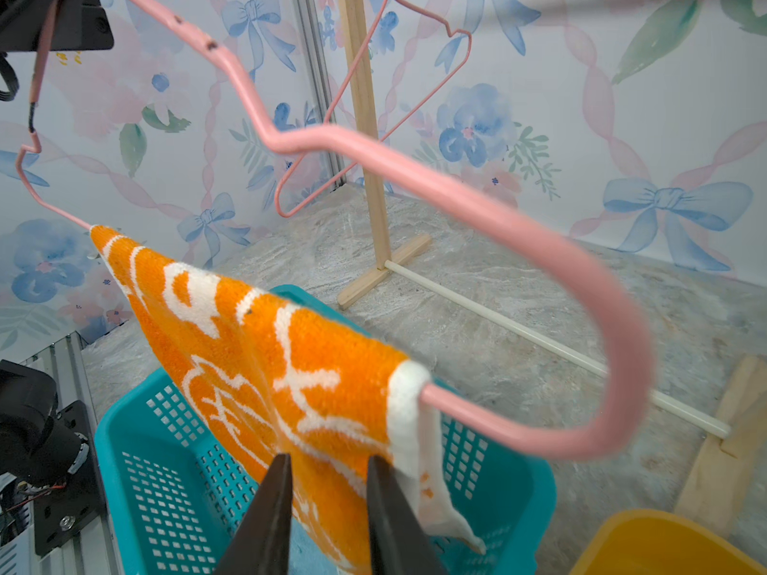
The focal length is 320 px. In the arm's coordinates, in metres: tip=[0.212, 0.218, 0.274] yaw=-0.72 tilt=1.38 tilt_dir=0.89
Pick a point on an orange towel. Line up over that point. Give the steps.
Orange towel: pixel (289, 384)
Where the gripper would land: (342, 477)
Error right in the image ≈ -0.015 m
Error up in the image ≈ 0.020 m
Image right, in the arm's axes = (cos(yaw), sin(yaw)) = (cos(-0.72), sin(-0.72)) = (0.752, -0.659)
Image up, in the arm's axes = (-sin(yaw), cos(yaw)) = (0.659, 0.752)
Move = error right * image right + error up * image up = -0.015 * (0.752, -0.659) + 0.020 * (0.659, 0.752) = (0.002, 0.025) m
Target = tip + move = (0.212, 0.218) + (0.002, 0.025) = (0.214, 0.243) m
Distance to move = sqrt(0.002^2 + 0.025^2) = 0.025 m
Lined up to begin with (within 0.02 m)? 0.025 >= 0.02, so no
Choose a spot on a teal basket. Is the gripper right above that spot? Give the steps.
Teal basket: pixel (180, 489)
Where the gripper would land: (342, 477)
Error right in the image ≈ -0.227 m
Error up in the image ≈ 0.109 m, after correcting for the viewing angle (in raw pixels, the point is below the landing spot)
Image right, in the arm's axes = (cos(yaw), sin(yaw)) = (cos(-0.72), sin(-0.72)) = (0.752, -0.659)
Image up, in the arm's axes = (-sin(yaw), cos(yaw)) = (0.659, 0.752)
Move = error right * image right + error up * image up = -0.227 * (0.752, -0.659) + 0.109 * (0.659, 0.752) = (-0.099, 0.232) m
Target = tip + move = (0.212, 0.218) + (-0.099, 0.232) = (0.113, 0.450) m
Distance to move = sqrt((-0.099)^2 + 0.232^2) = 0.252 m
Lined up (within 0.02 m)? 0.252 >= 0.02, so no
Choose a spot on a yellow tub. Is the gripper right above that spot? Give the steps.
Yellow tub: pixel (647, 542)
Where the gripper would land: (342, 477)
Error right in the image ≈ 0.186 m
Error up in the image ≈ 0.040 m, after correcting for the viewing angle (in raw pixels, the point is below the landing spot)
Image right, in the arm's axes = (cos(yaw), sin(yaw)) = (cos(-0.72), sin(-0.72)) = (0.752, -0.659)
Image up, in the arm's axes = (-sin(yaw), cos(yaw)) = (0.659, 0.752)
Move = error right * image right + error up * image up = 0.186 * (0.752, -0.659) + 0.040 * (0.659, 0.752) = (0.166, -0.092) m
Target = tip + move = (0.212, 0.218) + (0.166, -0.092) = (0.378, 0.126) m
Distance to move = sqrt(0.166^2 + (-0.092)^2) = 0.190 m
Lined up (within 0.02 m)? 0.190 >= 0.02, so no
